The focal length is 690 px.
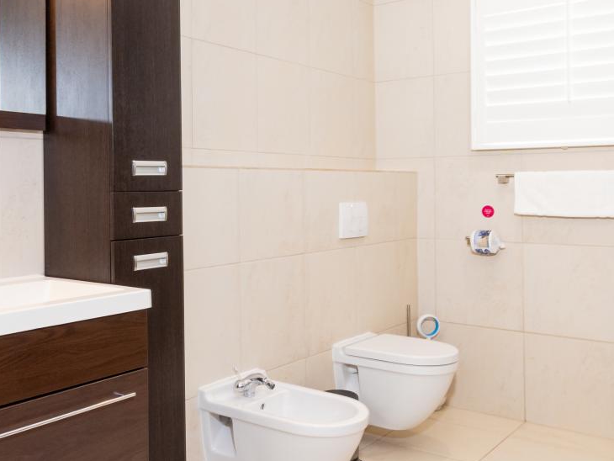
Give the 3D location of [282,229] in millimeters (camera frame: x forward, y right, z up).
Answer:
(2758, -109, 11)

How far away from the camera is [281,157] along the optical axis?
120 inches

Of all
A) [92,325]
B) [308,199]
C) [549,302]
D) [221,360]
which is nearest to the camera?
[92,325]

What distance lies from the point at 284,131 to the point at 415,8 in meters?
1.17

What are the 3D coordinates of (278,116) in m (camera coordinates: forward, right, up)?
(3.04, -0.13, 0.51)

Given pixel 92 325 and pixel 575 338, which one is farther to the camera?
pixel 575 338

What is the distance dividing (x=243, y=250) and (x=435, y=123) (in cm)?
155

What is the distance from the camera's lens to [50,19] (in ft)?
6.53

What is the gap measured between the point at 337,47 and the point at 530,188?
1139 millimetres

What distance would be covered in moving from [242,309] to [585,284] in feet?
5.47

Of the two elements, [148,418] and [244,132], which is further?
[244,132]

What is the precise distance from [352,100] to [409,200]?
23.5 inches

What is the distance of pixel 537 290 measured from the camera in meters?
3.46

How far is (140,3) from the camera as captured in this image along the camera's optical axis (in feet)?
6.39

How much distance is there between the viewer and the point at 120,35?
1.88m

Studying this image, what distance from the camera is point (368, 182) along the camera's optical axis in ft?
10.9

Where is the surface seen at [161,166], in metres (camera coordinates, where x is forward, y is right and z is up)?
(2.06, -0.45, 0.20)

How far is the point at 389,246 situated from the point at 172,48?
176 centimetres

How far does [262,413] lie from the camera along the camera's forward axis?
2.27 metres

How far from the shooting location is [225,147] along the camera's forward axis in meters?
2.72

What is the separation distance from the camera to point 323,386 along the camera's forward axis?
301 centimetres

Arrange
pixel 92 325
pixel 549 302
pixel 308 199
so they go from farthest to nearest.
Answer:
pixel 549 302 > pixel 308 199 > pixel 92 325
